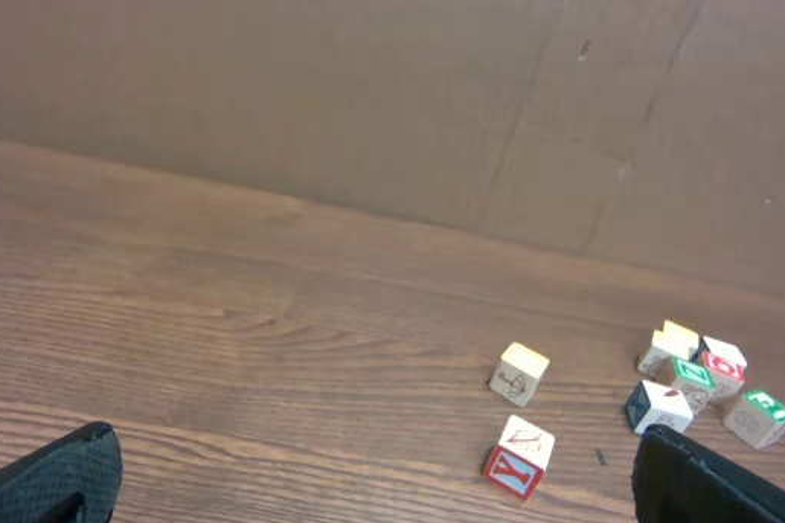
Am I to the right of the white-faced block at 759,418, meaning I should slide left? No
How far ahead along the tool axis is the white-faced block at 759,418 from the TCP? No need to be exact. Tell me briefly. Around 22 centimetres to go.
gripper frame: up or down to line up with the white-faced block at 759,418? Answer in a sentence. The gripper should go down.
